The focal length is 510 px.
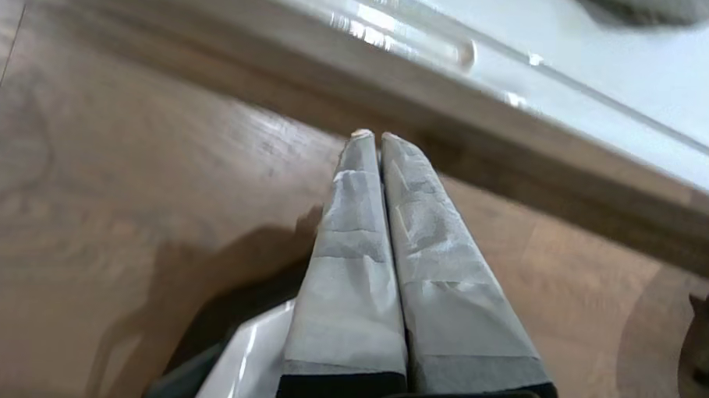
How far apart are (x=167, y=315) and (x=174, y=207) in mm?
181

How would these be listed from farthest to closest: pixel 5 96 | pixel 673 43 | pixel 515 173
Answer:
pixel 515 173 → pixel 5 96 → pixel 673 43

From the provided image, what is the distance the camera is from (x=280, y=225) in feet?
2.802

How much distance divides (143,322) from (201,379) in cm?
25.0

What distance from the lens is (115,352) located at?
0.813 m

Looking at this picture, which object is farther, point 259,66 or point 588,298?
point 588,298

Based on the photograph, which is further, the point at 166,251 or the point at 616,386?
the point at 616,386

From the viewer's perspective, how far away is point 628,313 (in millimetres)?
1173

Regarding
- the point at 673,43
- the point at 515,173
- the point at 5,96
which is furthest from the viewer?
the point at 515,173

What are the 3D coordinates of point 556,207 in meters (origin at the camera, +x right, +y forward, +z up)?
(0.399, 1.031, -0.017)

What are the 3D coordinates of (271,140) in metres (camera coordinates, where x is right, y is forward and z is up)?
(-0.133, 0.814, 0.094)

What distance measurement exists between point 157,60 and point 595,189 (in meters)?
0.862

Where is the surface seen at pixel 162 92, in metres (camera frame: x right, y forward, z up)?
(-0.286, 0.742, 0.159)

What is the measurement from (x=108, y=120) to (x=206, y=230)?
22.4 centimetres

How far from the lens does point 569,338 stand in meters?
1.132

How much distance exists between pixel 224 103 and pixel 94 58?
0.627 ft

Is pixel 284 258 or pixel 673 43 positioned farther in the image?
pixel 284 258

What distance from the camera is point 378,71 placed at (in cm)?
84.3

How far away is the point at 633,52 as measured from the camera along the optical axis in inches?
9.77

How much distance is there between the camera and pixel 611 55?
0.246 metres

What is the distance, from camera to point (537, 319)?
108.4cm

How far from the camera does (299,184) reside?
849 millimetres

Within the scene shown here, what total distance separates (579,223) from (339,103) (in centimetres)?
57.0
